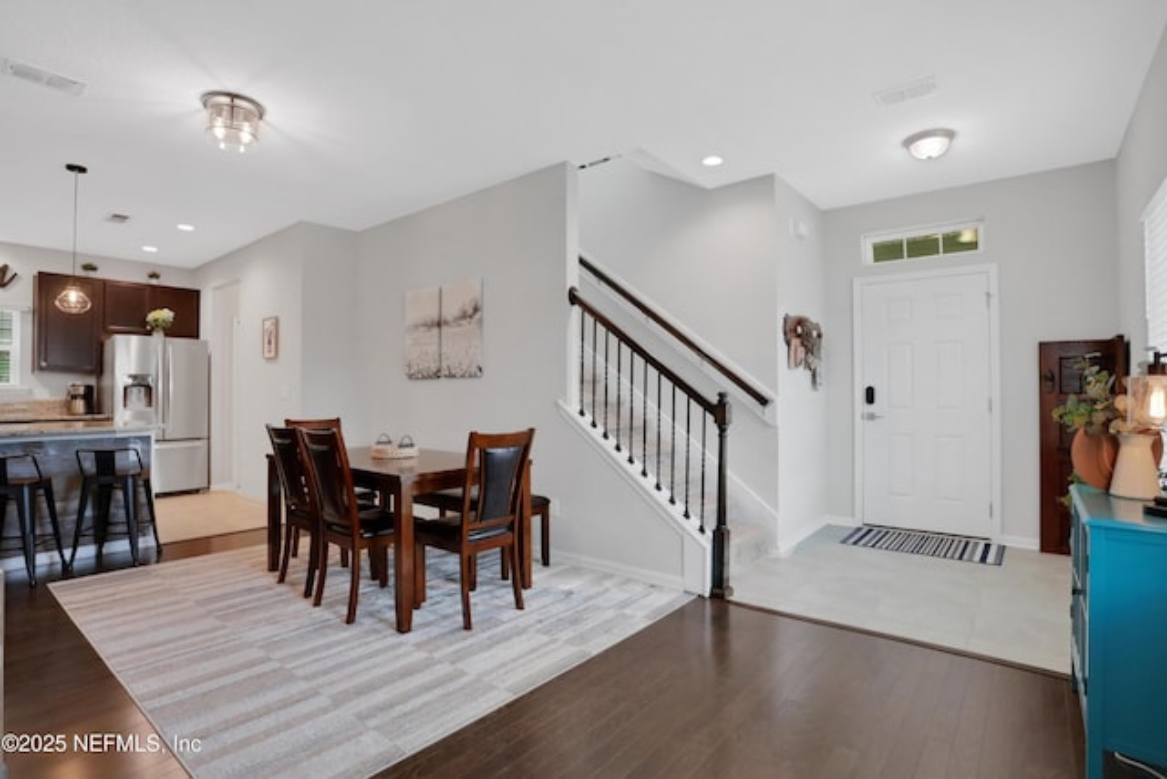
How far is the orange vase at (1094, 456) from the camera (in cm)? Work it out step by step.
Edge pixels: (1106, 432), (1094, 488)
Real span ≈ 20.6 cm
Span in the image = √((1106 - 1094)² + (488 - 432)²) = 57 px
Focal length ≈ 610 px
Depth = focal length × real span / span in the image = 610 × 20.6 / 57 = 220.5 cm
